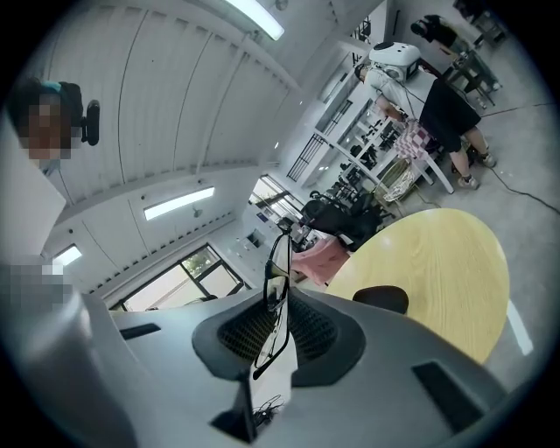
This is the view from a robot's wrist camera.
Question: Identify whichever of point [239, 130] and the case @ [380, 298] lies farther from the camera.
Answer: Point [239, 130].

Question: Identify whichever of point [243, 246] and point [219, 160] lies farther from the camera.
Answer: Point [243, 246].

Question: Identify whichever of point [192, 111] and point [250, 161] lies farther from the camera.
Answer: Point [250, 161].

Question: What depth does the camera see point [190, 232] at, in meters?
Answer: 2.93 meters.

